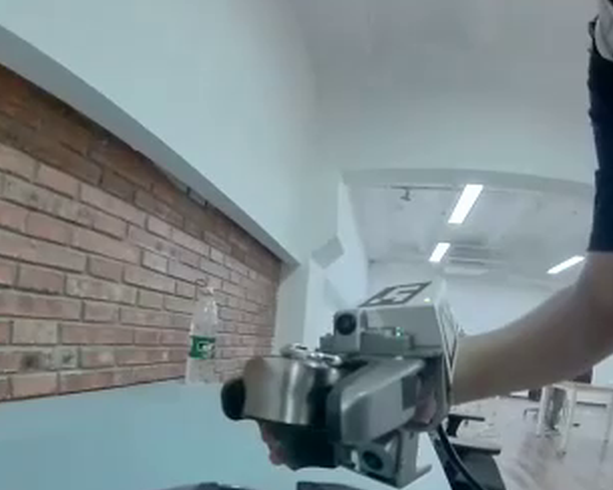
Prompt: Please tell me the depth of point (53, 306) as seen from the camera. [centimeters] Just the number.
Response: 51

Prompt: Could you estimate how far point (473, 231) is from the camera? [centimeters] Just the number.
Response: 462

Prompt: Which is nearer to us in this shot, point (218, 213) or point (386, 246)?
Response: point (218, 213)

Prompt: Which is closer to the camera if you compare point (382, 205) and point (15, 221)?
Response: point (15, 221)

